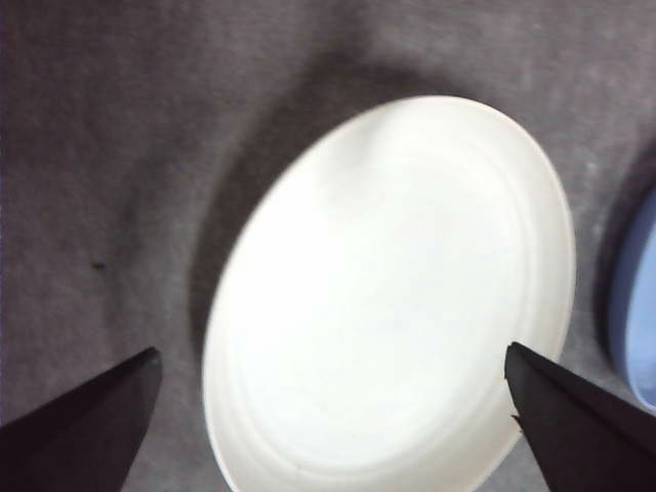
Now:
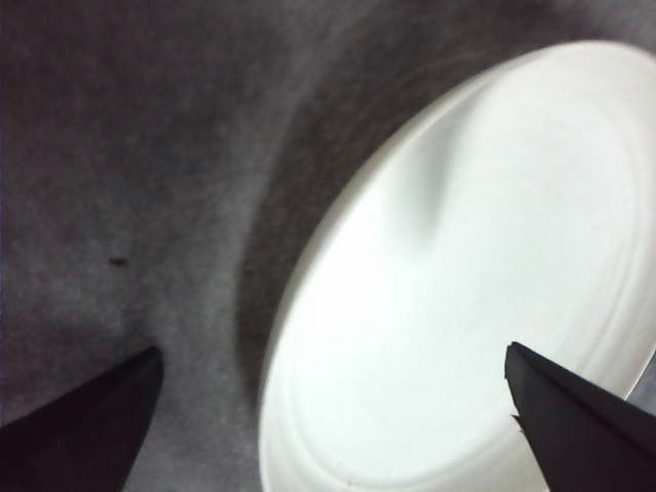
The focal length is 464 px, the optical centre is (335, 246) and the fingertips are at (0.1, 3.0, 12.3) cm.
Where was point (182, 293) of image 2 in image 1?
[146, 291]
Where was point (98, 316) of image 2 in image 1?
[85, 307]
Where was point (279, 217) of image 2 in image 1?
[218, 233]
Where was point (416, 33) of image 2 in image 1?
[311, 98]
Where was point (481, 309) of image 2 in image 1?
[399, 309]
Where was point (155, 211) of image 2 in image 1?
[124, 228]
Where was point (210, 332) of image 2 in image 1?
[169, 324]
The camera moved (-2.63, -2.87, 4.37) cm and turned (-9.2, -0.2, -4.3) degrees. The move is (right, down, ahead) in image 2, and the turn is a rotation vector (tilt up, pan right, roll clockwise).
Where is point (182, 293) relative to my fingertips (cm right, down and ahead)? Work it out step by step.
In image 1: (146, 291)
Lens distortion: small
With the camera's turn undone = (146, 291) rotated by (9.2, 0.2, 4.3) degrees = (148, 202)
Parallax in y = 202 - 293 = -91 px
Pixels from centre = 202 - 246 = -44 px
Depth = (focal length * move down - pixels from centre * move ahead) / parallax = (464 * (-2.87) - (-44) * 4.37) / (-91) = (-1331.68 - (-192.28)) / (-91) = -1139.4 / (-91) = 12.5 cm
Right of the camera = (x - centre x) * depth / focal length = (182 - 335) * 12.5 / 464 = -4.1 cm
Down from the camera = (y - centre y) * depth / focal length = (293 - 246) * 12.5 / 464 = 1.3 cm
Offset = (right, down, depth) - fingertips = (-4.1, 1.3, 12.5) - (0.1, 3.0, 12.3) = (-4.2, -1.7, 0.2) cm
Would the fingertips close on that exact spot? maybe
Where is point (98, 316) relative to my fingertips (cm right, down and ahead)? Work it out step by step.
In image 1: (85, 307)
Lens distortion: small
With the camera's turn undone = (85, 307) rotated by (9.2, 0.2, 4.3) degrees = (87, 213)
Parallax in y = 213 - 316 = -103 px
Pixels from centre = 213 - 246 = -33 px
Depth = (focal length * move down - pixels from centre * move ahead) / parallax = (464 * (-2.87) - (-33) * 4.37) / (-103) = (-1331.68 - (-144.21)) / (-103) = -1187.47 / (-103) = 11.5 cm
Right of the camera = (x - centre x) * depth / focal length = (98 - 335) * 11.5 / 464 = -5.9 cm
Down from the camera = (y - centre y) * depth / focal length = (316 - 246) * 11.5 / 464 = 1.7 cm
Offset = (right, down, depth) - fingertips = (-5.9, 1.7, 11.5) - (0.1, 3.0, 12.3) = (-6.0, -1.3, -0.8) cm
Would the fingertips close on that exact spot? no
